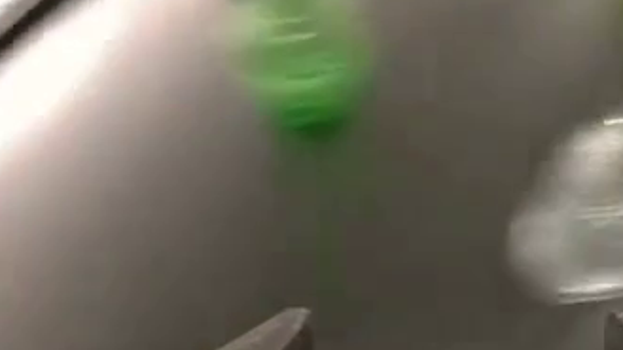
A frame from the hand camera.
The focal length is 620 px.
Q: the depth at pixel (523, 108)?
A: 40.1 centimeters
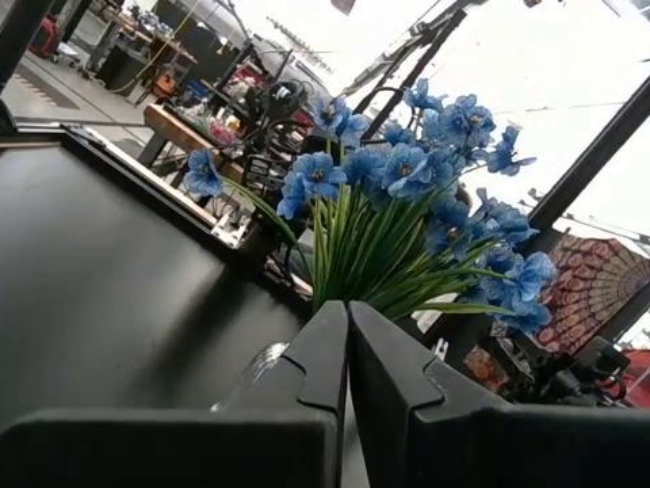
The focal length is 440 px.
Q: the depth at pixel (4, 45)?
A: 219.3 centimeters
